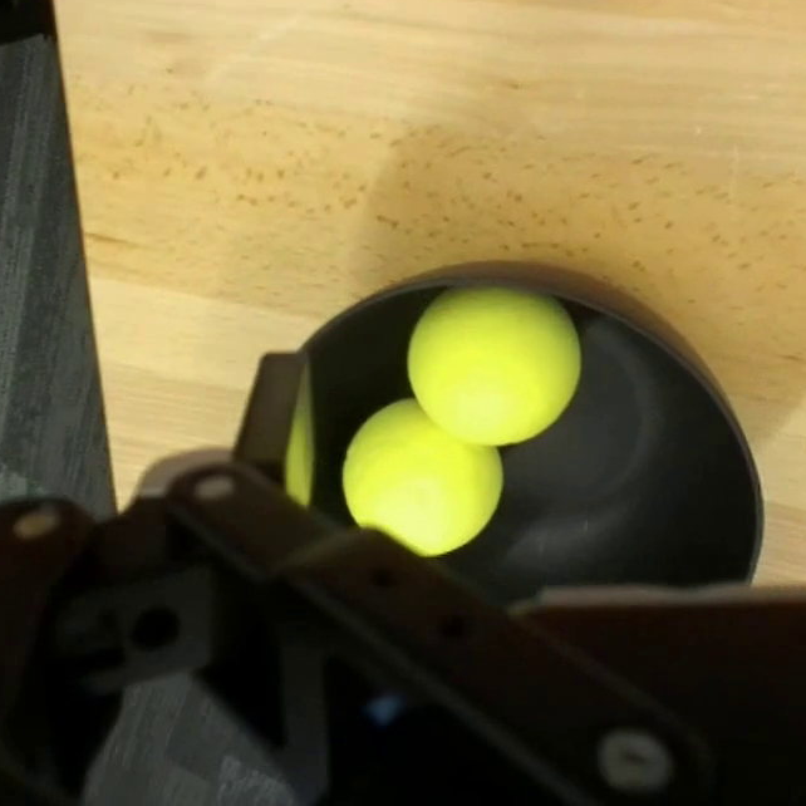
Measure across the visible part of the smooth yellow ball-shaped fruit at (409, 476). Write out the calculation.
Physical size: about 5.7 cm
Edges: (351, 441), (486, 523)
Size in pixels = sqrt((486 - 351)^2 + (523 - 441)^2) = 158 px
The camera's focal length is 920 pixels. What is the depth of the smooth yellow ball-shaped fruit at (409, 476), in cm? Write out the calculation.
Distance from the camera = focal length * physical size / size in pixels = 920 * 5.7 / 158 = 33.2 cm
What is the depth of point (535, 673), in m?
0.075
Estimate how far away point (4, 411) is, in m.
1.513
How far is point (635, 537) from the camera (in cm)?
35.4
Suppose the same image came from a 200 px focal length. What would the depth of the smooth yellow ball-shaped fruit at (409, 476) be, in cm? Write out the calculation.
Distance from the camera = focal length * physical size / size in pixels = 200 * 5.7 / 158 = 7.2 cm
